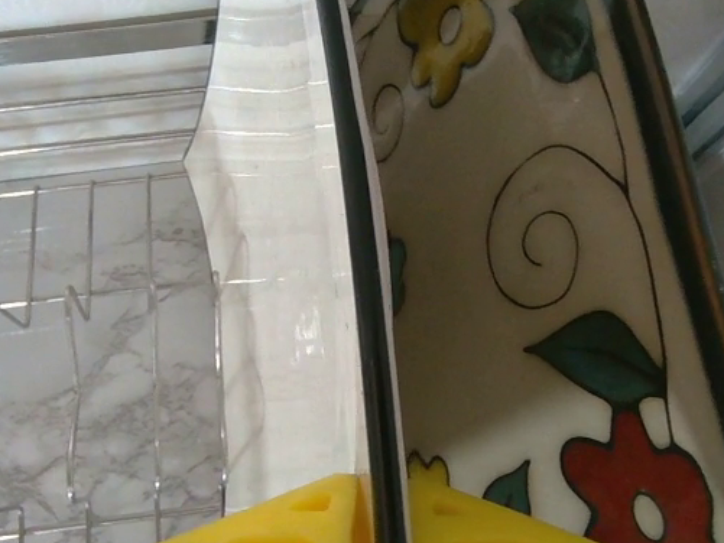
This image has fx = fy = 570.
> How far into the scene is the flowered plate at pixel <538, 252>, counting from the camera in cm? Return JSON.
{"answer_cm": 12.9}
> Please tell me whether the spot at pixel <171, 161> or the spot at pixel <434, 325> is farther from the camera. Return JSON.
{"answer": "spot at pixel <171, 161>"}
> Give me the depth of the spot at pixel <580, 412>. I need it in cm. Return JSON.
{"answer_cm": 11.6}
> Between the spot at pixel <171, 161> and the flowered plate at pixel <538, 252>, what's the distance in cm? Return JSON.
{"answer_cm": 24.4}
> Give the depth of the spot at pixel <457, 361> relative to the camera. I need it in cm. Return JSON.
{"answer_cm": 15.9}
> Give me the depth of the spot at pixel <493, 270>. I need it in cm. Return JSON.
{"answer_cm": 14.5}
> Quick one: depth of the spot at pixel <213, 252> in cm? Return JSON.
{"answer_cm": 31.7}
